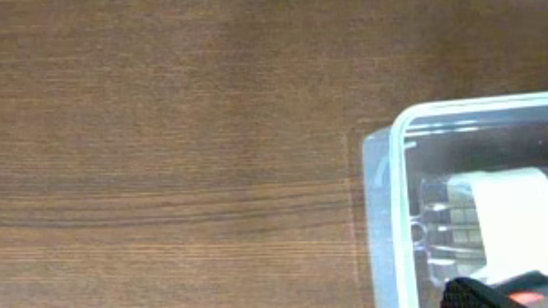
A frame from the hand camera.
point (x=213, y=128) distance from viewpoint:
408 mm
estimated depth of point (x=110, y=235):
397 mm
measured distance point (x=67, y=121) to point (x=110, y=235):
85 mm
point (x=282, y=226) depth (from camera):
411 mm
